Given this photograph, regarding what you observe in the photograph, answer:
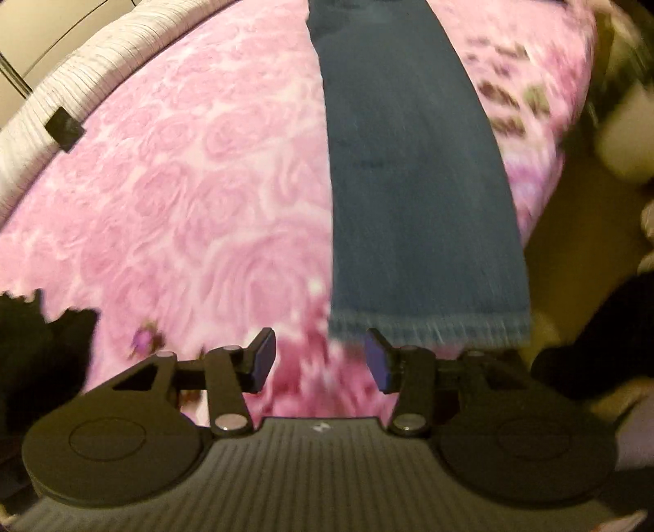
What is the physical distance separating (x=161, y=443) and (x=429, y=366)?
0.261ft

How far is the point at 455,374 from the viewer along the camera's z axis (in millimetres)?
90

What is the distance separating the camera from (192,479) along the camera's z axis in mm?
43

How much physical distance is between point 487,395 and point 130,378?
10.6cm

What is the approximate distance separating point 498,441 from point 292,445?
0.045 meters

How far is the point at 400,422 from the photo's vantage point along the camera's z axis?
0.062 meters

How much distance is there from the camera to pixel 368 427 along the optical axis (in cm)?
6.3

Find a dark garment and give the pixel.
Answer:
[37, 344]

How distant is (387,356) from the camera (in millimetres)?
104

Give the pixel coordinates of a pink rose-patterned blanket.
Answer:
(183, 197)

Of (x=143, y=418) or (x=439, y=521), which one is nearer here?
(x=439, y=521)

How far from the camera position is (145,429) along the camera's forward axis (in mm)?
53

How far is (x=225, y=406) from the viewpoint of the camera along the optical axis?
69 mm

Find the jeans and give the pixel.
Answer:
[413,172]

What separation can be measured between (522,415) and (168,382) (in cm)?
9.7

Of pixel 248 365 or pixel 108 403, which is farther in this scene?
pixel 248 365

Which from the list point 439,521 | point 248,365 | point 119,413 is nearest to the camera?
point 439,521

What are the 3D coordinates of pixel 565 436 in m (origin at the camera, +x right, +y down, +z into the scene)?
(0.054, 0.037, 0.045)

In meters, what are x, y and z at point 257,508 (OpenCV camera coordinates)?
(-0.012, 0.040, 0.039)

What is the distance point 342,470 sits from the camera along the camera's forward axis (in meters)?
0.049
